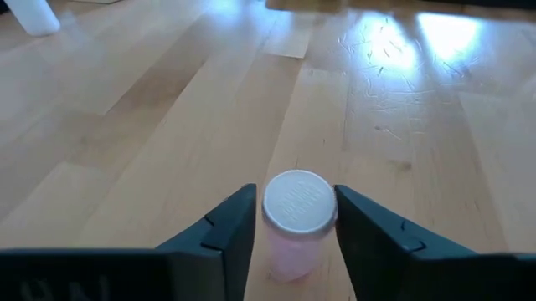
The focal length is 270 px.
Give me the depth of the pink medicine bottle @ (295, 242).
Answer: 0.094 metres
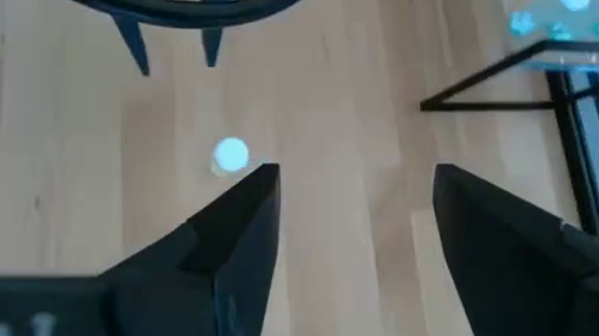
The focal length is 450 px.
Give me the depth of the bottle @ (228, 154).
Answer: 0.370 metres
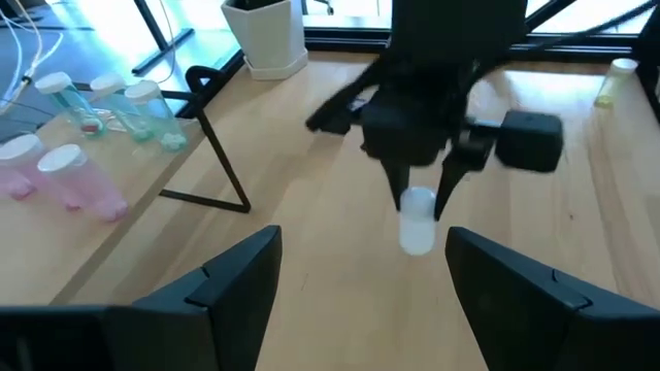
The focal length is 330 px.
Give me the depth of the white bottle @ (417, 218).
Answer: 0.308 metres
